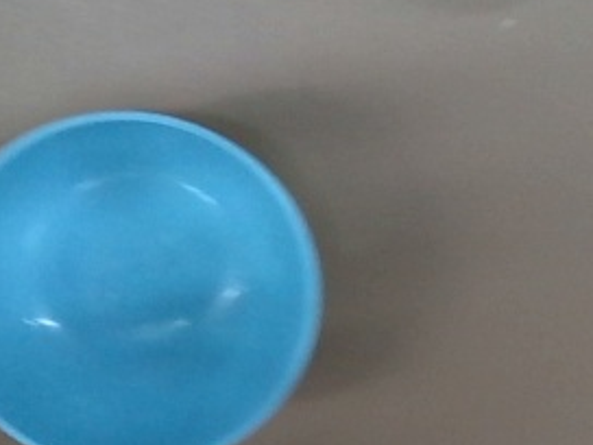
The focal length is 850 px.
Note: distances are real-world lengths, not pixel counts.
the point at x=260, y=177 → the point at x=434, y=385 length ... 6 inches
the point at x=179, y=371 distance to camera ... 13 inches
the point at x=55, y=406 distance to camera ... 13 inches
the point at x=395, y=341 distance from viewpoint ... 15 inches
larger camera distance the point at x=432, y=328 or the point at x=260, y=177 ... the point at x=432, y=328
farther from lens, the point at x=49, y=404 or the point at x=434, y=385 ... the point at x=434, y=385
